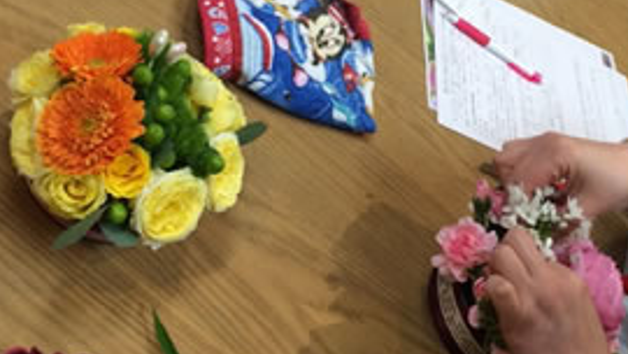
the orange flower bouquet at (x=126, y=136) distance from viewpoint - 74 centimeters
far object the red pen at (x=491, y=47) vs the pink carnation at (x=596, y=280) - the red pen
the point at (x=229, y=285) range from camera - 83 centimeters
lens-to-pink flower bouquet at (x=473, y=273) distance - 88 centimeters
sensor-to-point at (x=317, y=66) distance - 95 centimeters
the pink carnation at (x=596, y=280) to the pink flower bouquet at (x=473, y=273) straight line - 10 centimeters
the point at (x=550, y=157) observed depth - 97 centimeters
